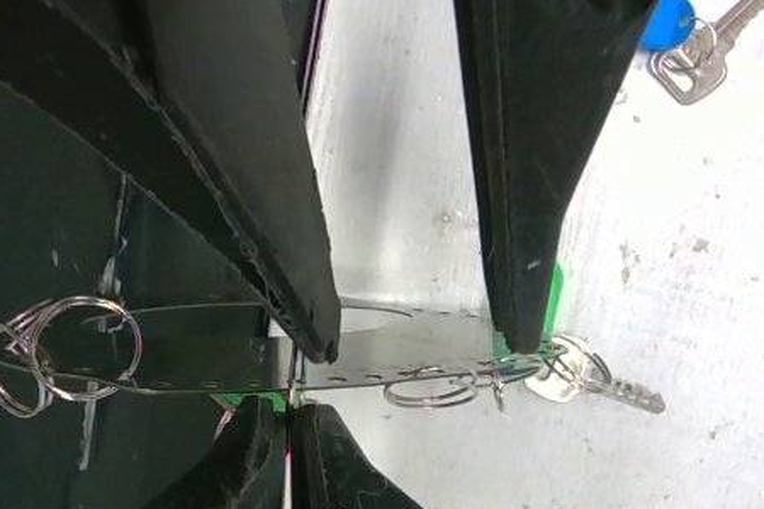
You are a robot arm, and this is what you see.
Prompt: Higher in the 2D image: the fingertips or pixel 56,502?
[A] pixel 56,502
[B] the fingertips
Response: [B]

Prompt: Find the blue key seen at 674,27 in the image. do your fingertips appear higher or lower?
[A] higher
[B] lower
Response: [B]

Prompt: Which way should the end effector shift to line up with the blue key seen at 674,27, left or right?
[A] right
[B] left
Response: [A]

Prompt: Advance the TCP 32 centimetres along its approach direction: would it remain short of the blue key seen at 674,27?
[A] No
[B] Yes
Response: [A]

